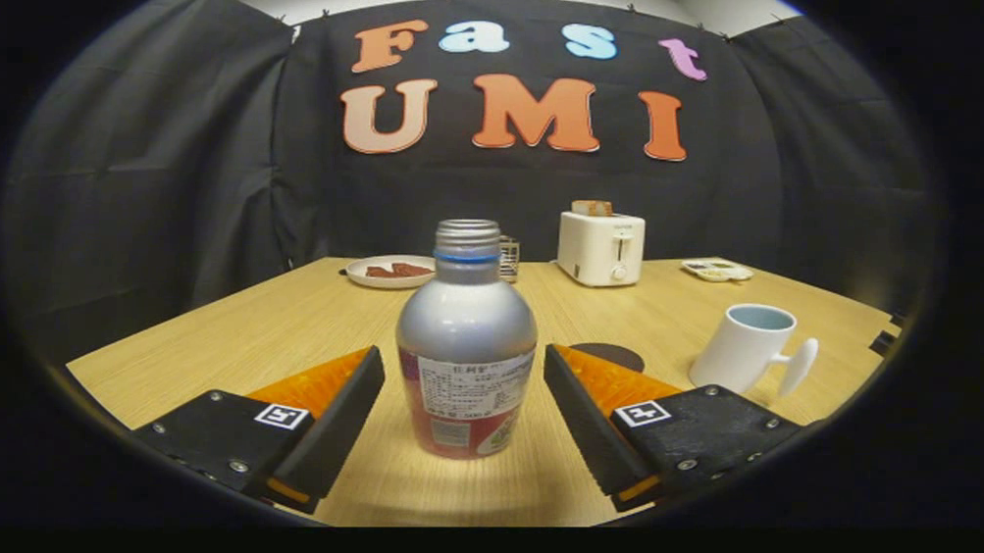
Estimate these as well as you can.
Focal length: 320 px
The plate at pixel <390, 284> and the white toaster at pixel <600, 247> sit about 353 mm from each other.
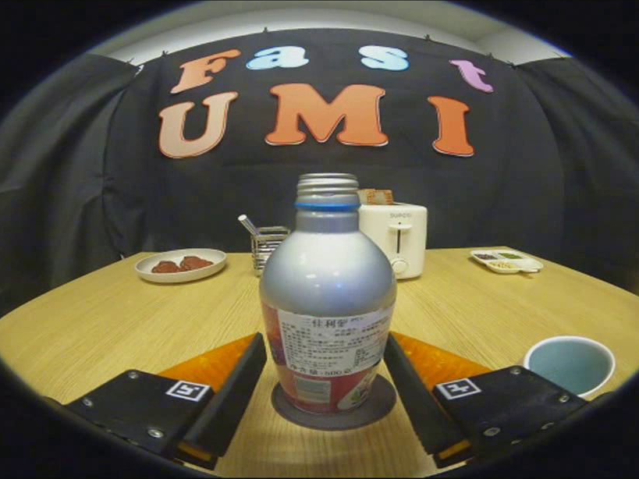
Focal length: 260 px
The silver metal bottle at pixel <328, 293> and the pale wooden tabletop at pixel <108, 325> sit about 323 mm from each other.
